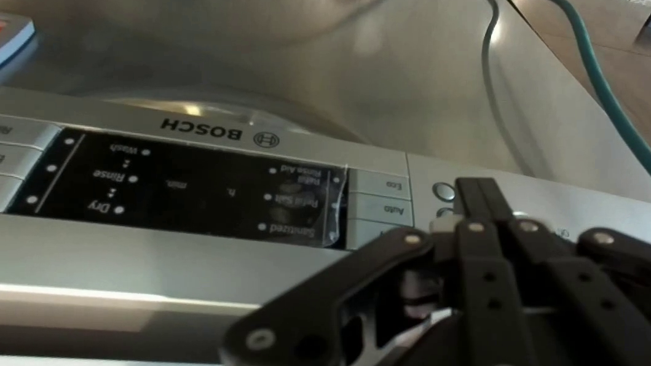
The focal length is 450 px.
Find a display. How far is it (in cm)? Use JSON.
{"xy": [198, 179], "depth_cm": 18.7}
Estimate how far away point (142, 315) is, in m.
0.15
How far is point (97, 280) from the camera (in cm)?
14.9
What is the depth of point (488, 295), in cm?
9.1
